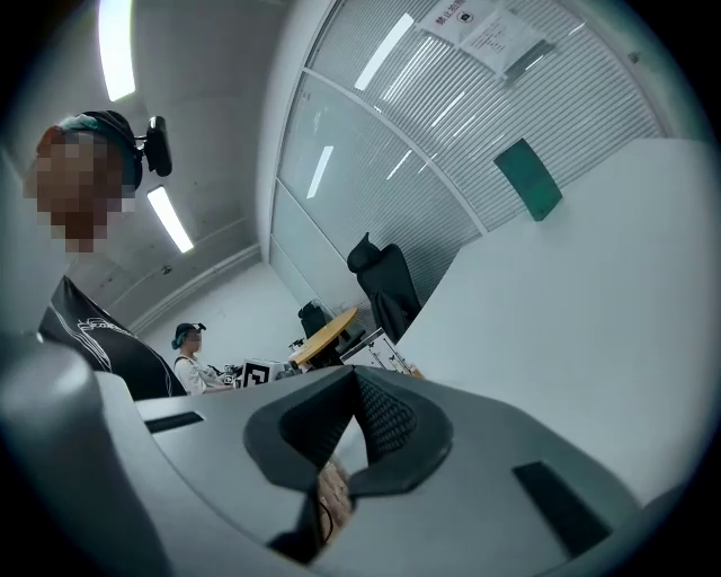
(1) distance camera the surface at (416, 319)
A. 0.54 m B. 0.98 m C. 0.30 m
Solution: A.
(2) Find the distance between the surface at (223, 342) and the camera.
A. 1.68 m B. 1.09 m C. 2.58 m
Solution: C.
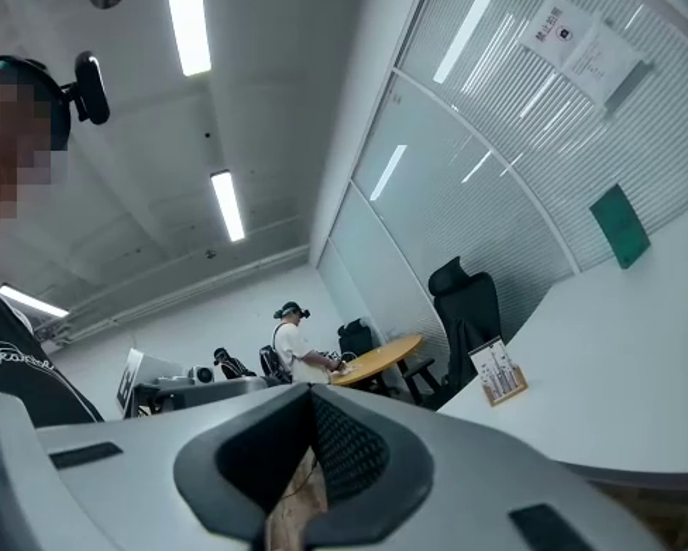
(3) distance camera the surface at (271, 121)
A. 4.72 m B. 2.23 m C. 3.25 m D. 6.86 m
Solution: B.
(4) Find the distance between the surface at (310, 275) and the camera.
A. 18.75 m B. 4.04 m C. 8.71 m
Solution: B.
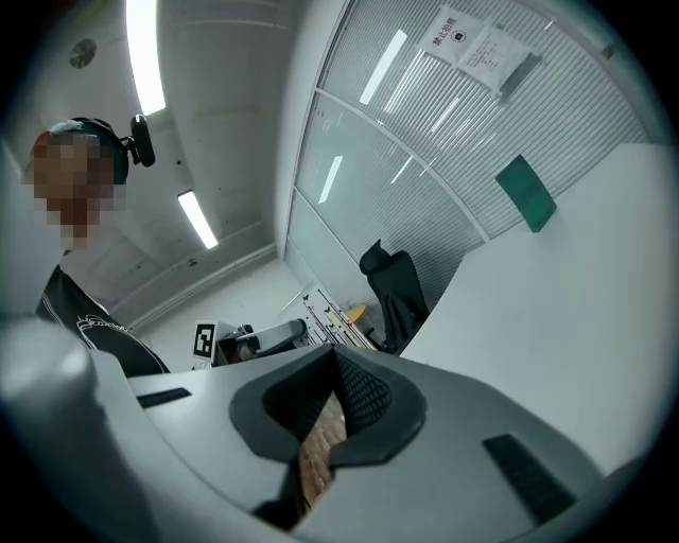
(5) distance camera the surface at (470, 177)
A. 1.69 m B. 0.60 m C. 0.36 m D. 1.01 m
Solution: B.
(6) Find the distance between the surface at (258, 254) and the camera.
A. 3.29 m B. 1.88 m
Solution: A.
